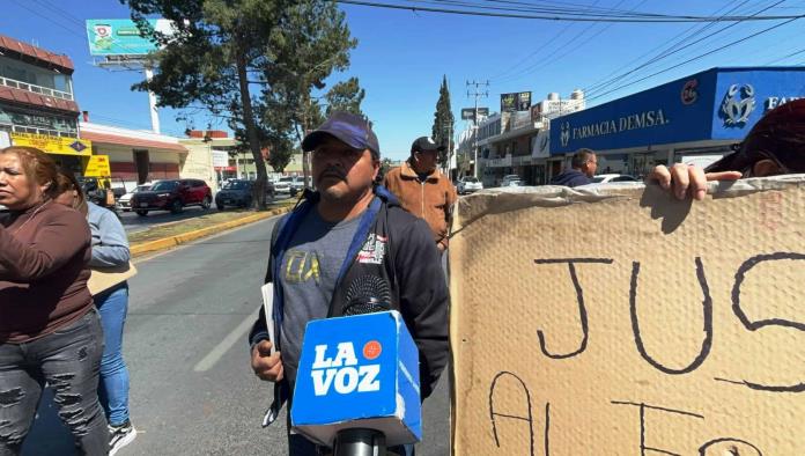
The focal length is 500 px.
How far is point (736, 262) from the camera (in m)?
0.471
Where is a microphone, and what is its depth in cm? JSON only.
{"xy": [360, 375], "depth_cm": 47.6}
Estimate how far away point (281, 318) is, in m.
0.570
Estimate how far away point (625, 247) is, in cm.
48.3
